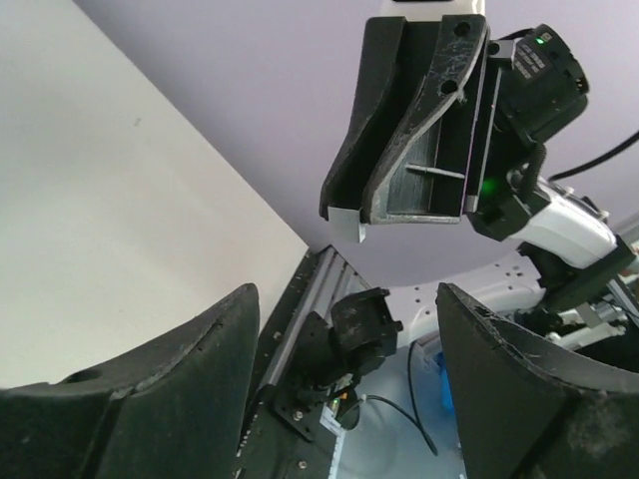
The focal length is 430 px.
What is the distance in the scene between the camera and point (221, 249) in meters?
0.61

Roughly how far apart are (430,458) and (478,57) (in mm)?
650

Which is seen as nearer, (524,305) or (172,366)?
(172,366)

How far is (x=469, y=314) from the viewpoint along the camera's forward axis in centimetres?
10.9

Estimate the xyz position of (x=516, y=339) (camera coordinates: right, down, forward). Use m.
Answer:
(0.043, 0.022, 0.091)

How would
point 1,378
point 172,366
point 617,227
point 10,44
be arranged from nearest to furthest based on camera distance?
point 172,366 < point 1,378 < point 10,44 < point 617,227

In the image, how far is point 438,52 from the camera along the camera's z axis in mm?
202

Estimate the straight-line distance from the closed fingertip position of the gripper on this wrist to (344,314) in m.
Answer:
0.37

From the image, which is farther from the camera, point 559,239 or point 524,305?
point 524,305

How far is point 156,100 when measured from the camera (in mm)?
713

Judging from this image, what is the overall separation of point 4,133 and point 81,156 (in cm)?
7.5

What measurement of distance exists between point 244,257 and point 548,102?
1.525 ft

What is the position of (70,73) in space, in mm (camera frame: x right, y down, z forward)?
(-330, -221, 599)

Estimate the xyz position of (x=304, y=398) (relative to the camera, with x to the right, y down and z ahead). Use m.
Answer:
(-0.018, 0.197, 0.532)

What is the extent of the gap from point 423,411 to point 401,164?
26.51 inches

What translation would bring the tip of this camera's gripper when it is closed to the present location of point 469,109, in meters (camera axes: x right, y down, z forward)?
(0.065, -0.083, 0.060)

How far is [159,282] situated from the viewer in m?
0.50

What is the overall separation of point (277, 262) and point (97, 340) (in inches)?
12.64

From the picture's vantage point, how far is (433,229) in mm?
797

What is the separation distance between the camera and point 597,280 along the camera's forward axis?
0.47 meters

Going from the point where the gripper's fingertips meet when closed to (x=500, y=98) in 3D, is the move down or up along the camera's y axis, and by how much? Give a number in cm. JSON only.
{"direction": "up", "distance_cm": 11.0}

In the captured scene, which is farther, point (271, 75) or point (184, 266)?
point (271, 75)

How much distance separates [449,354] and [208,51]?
2.462 ft

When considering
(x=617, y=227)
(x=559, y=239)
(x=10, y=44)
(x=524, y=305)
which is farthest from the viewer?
(x=617, y=227)

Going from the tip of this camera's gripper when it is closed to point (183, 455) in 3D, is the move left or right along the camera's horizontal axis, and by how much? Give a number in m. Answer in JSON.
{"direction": "left", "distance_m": 0.036}

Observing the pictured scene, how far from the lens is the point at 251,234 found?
2.259 feet

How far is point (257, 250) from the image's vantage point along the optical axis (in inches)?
26.30
